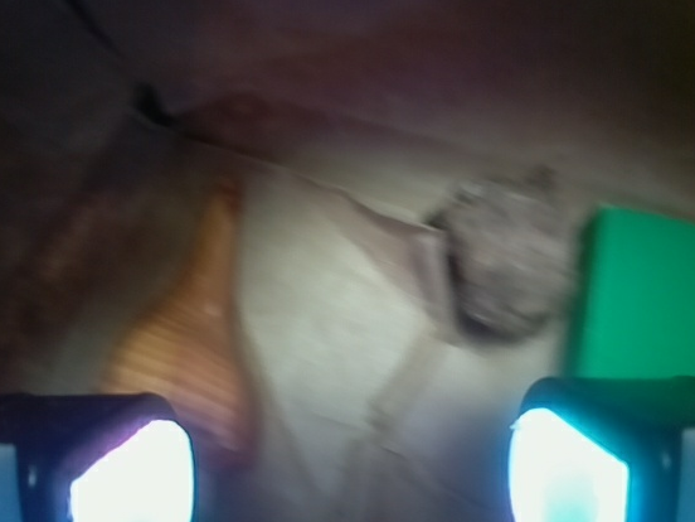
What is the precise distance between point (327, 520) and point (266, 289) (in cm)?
5.7

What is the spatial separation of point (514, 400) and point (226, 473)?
0.07 m

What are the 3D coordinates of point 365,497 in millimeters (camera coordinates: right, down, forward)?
(4, 54, 92)

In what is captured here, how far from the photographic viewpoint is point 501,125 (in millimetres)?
99

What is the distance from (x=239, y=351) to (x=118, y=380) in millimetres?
26

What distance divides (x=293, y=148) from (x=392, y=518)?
0.314ft

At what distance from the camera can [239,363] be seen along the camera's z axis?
0.09m

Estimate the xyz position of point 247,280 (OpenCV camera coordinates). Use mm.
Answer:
(-26, 5, 107)

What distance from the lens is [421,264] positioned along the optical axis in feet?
0.34

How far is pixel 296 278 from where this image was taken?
0.351 feet

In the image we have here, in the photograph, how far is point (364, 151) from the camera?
11.1cm

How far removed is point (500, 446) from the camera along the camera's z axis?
94 millimetres

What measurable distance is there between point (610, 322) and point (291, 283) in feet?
0.24

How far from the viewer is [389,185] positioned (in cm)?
10.9

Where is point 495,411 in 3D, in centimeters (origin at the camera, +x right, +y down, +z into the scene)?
(3.5, 3.5, 9.6)

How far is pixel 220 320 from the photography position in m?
0.09

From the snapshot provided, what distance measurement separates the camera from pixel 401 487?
0.303 feet

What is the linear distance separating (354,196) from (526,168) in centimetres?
4.3
